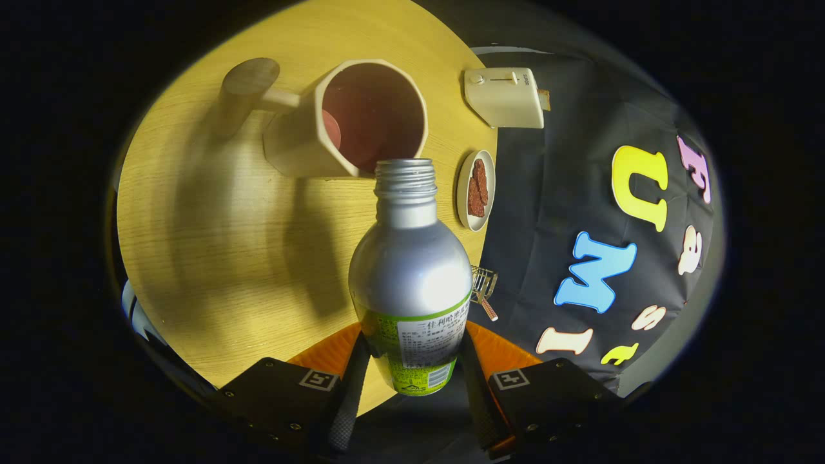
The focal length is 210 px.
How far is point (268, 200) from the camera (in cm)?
15.3
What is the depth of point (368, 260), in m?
0.087
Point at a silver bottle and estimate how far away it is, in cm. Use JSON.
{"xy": [410, 270], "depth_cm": 8.1}
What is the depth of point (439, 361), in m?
0.104
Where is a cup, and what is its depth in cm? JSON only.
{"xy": [347, 122], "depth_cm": 15.7}
